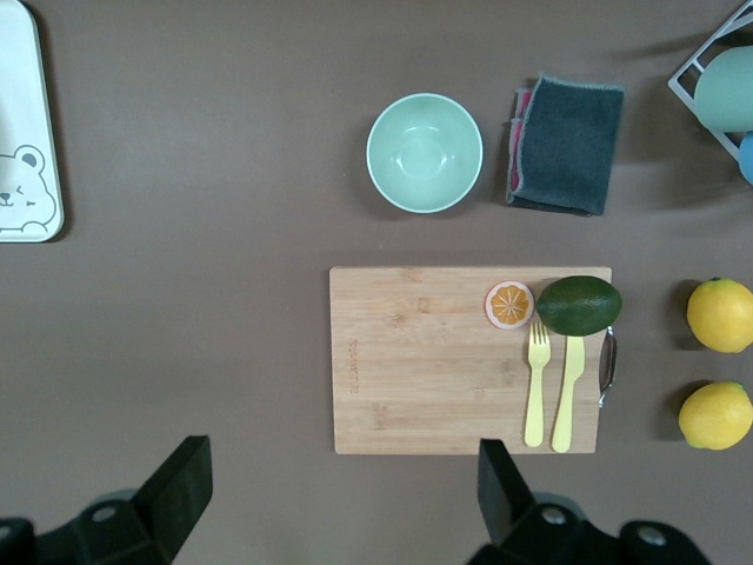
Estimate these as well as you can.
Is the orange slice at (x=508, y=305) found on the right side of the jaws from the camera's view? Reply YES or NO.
YES
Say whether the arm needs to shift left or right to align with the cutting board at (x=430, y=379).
Right
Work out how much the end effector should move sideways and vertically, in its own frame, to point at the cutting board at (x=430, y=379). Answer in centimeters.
Right by 7.6 cm / down by 10.1 cm
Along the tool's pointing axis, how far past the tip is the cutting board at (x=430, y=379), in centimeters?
About 38.2 cm
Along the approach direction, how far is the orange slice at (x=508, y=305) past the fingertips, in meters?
About 0.369 m
